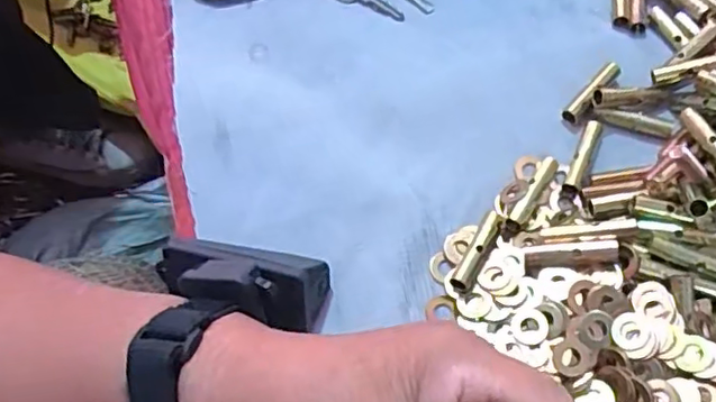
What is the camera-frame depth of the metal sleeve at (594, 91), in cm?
36.4
